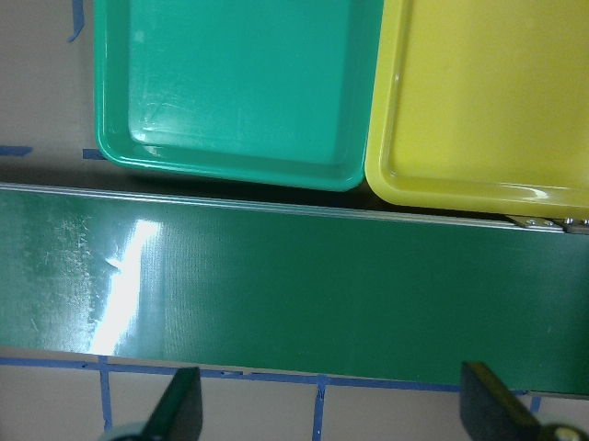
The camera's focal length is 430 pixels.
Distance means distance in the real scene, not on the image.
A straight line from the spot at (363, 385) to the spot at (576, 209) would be 27.8 centimetres long.
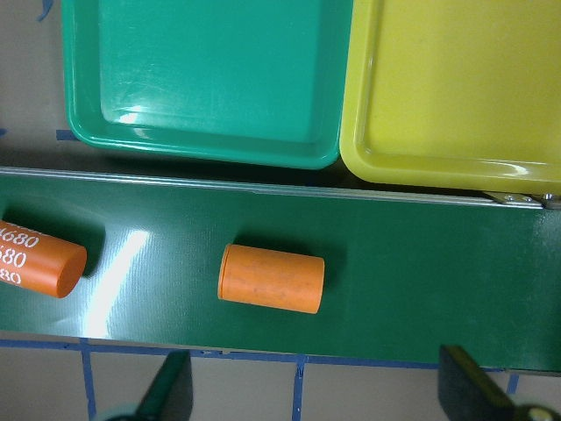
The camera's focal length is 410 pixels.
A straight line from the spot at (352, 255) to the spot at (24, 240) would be 26.3 centimetres long.
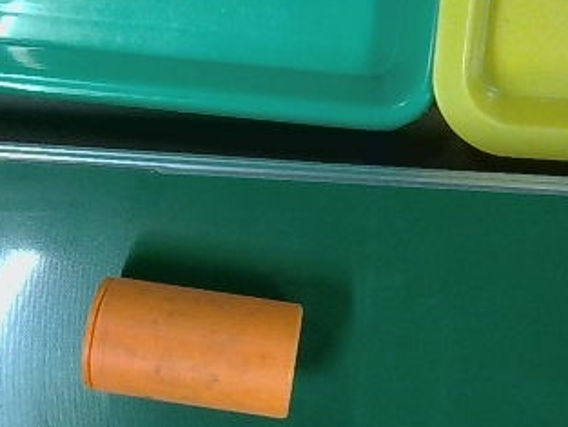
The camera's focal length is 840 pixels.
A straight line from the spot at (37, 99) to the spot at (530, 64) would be 23.1 centimetres long.
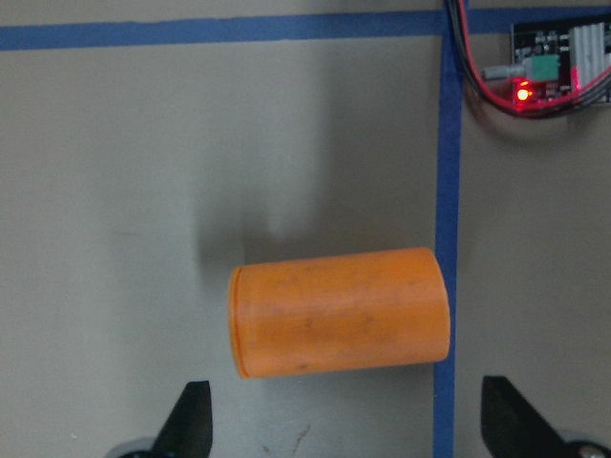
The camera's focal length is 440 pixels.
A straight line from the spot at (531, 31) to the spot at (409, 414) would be 17.8 centimetres long.
